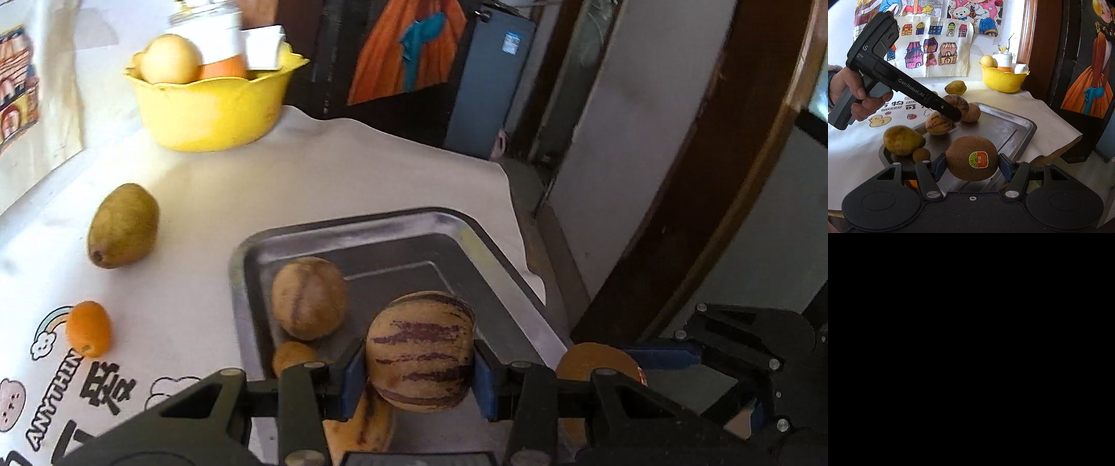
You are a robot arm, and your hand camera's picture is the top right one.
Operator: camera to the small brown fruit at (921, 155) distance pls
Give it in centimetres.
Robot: 18.9
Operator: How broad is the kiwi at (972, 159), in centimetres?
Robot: 5.0
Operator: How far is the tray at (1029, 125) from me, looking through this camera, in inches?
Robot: 11.8
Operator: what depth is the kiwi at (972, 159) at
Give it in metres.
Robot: 0.119
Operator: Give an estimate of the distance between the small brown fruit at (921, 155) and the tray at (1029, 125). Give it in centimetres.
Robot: 24.3
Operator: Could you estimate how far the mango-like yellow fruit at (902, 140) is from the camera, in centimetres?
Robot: 18.3
